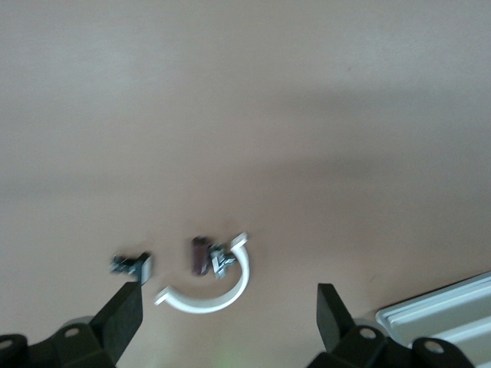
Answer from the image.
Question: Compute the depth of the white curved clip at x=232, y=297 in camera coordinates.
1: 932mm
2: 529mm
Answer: 2

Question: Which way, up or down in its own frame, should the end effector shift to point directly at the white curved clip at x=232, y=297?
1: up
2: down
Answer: 2

